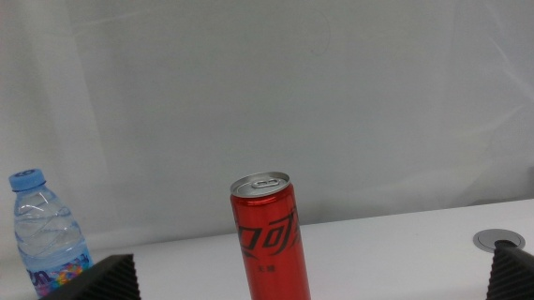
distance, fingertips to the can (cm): 24.5
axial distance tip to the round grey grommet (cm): 34.5
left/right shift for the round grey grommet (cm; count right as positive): 22.4
